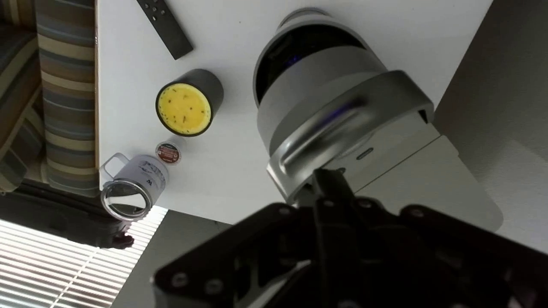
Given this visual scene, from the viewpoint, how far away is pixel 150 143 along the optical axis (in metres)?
0.624

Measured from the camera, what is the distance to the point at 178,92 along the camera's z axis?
18.66 inches

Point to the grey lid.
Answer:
(310,89)

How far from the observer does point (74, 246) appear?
1.068 meters

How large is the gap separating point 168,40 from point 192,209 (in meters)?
0.356

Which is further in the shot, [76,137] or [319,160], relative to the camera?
[76,137]

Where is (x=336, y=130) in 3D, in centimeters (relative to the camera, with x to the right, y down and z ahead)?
(4.2, -1.7, 21.0)

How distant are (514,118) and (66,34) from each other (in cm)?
88.2

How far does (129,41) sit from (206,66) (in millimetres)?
137

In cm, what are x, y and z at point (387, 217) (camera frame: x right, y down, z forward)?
(4.3, 2.4, 12.0)

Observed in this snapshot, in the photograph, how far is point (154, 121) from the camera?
23.73 inches

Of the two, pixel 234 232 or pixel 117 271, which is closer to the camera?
pixel 234 232

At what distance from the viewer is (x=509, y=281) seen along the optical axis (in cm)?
9.5

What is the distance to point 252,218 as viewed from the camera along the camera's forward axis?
0.115m

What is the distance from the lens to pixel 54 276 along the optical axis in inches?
38.93

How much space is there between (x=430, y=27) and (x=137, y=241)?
1.083 m

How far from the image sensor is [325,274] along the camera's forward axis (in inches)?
3.10

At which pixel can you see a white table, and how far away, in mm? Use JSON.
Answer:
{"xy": [231, 184], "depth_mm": 658}

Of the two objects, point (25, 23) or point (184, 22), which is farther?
point (25, 23)
